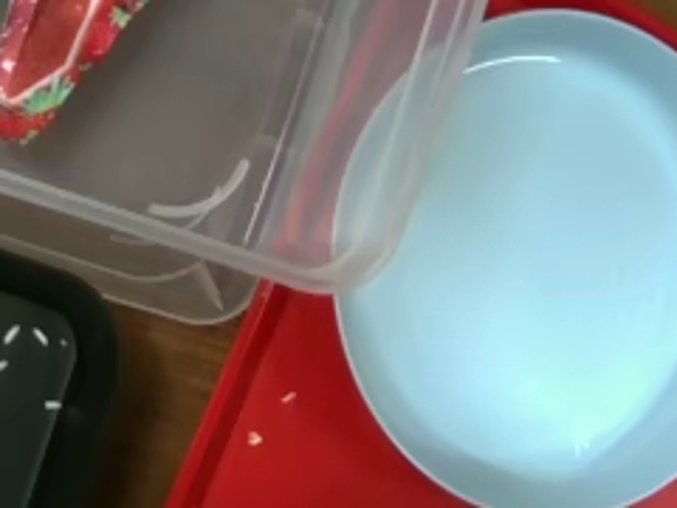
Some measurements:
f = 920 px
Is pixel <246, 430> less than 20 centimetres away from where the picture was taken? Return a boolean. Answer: false
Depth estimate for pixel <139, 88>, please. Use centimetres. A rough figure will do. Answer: 31 centimetres
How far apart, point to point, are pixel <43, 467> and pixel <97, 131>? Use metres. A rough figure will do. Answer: 0.11 metres
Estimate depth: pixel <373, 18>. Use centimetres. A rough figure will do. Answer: 33 centimetres
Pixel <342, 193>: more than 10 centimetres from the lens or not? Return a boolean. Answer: true
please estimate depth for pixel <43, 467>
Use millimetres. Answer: 289 millimetres
